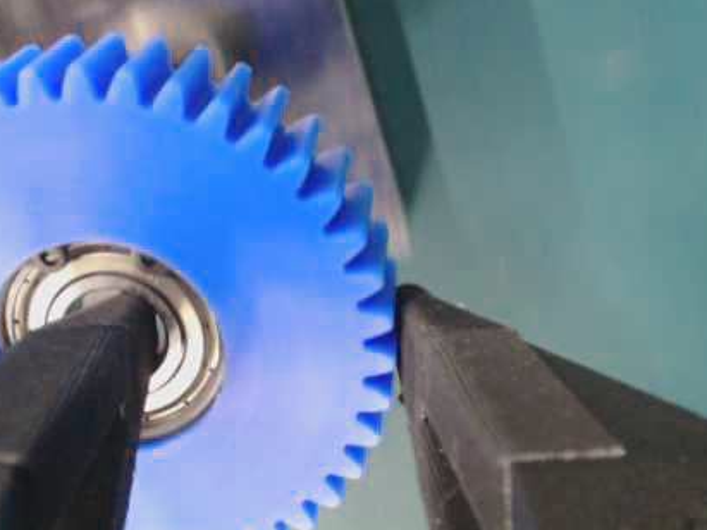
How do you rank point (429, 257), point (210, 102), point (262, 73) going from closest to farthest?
point (210, 102)
point (262, 73)
point (429, 257)

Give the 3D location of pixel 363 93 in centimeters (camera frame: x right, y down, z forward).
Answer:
(0.2, -3.6, 23.7)

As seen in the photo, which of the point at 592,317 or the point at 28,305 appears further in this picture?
the point at 592,317

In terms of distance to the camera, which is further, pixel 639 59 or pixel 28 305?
pixel 639 59

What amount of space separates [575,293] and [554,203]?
0.022 metres

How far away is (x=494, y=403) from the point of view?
0.108 m

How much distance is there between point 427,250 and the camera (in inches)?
10.53

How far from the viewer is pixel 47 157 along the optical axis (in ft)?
0.471

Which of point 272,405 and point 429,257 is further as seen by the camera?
point 429,257

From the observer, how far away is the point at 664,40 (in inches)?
9.90

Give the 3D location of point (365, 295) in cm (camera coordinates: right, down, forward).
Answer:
(0.2, 0.4, 15.0)

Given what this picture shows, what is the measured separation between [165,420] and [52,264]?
0.091 ft

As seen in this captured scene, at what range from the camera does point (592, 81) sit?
10.02 inches

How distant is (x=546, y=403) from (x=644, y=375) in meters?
0.177

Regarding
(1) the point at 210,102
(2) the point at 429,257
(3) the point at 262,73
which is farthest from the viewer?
(2) the point at 429,257

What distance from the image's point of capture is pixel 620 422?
0.102 meters

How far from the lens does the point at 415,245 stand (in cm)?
26.7

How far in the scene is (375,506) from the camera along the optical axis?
0.945 feet

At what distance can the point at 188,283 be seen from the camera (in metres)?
0.154

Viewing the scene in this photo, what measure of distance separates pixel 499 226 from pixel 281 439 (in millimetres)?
120

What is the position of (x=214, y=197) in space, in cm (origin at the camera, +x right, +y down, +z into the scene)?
(-1.8, -0.9, 14.5)

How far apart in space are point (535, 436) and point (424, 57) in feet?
0.545
